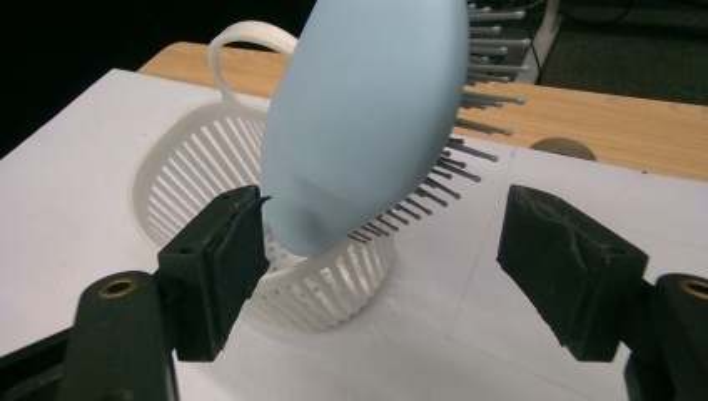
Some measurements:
- Could you check which is nearer to the camera, the basket located at column 191, row 159 or the surface at column 106, row 246?
- The basket located at column 191, row 159.
- Could you estimate how far the surface at column 445, row 301 is from the camera? I need it in millimetres.
- About 213 mm.
- What depth does the camera see the surface at column 139, row 65 at? I need it in millimetres.
- About 1131 mm.
- How far apart are the surface at column 85, row 44 and the basket located at column 191, row 159 in real space, point to point? I need it in millimetres.
- About 1070 mm.
